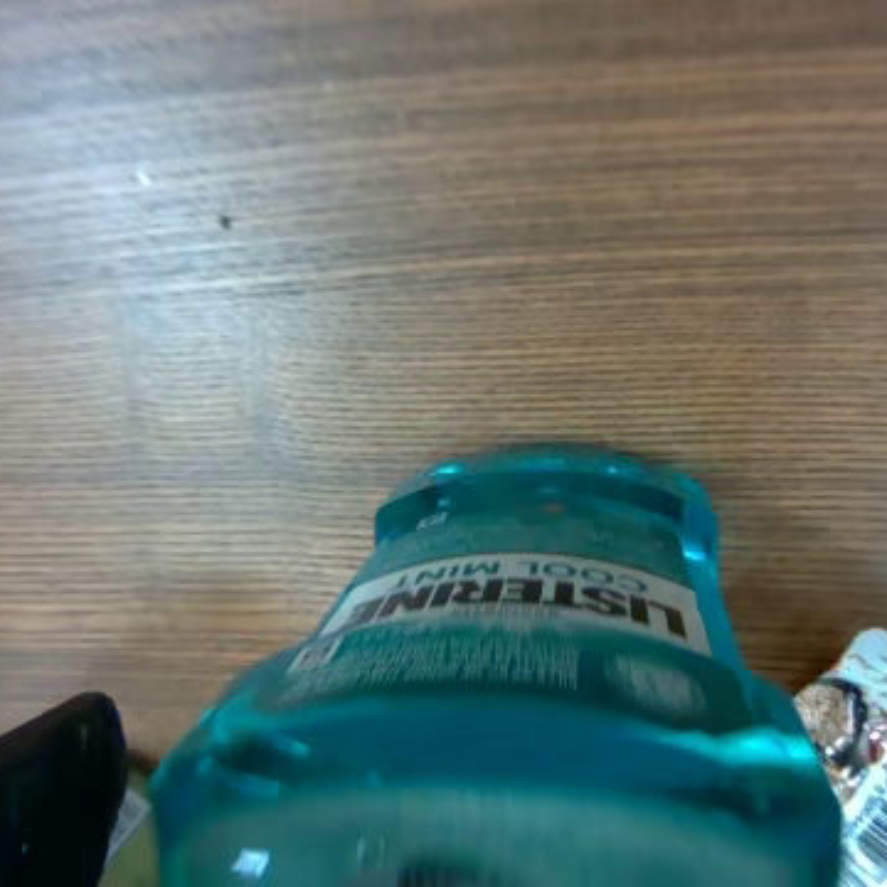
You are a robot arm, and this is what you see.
**Which horizontal side of the white barcode label at [873, 841] does the robot's hand occupy in the photo?
a: right
b: left**
b: left

**Which way, up or down in the image, would the small packet at [851, 703] have to slide to end up at the white barcode label at [873, 841]?
a: down
b: up**
a: down

**Right or left: which way would the small packet at [851, 703] need to move to be horizontally centred in the frame?
a: left
b: right**
a: left

**If the camera-carrying gripper advances 2 centimeters, do the fingertips travel past the point even with the white barcode label at [873, 841]?
a: Yes
b: No**
b: No

**Would the gripper fingertips overshoot the small packet at [851, 703] given a forward move of 3 centimeters?
a: Yes
b: No**
b: No

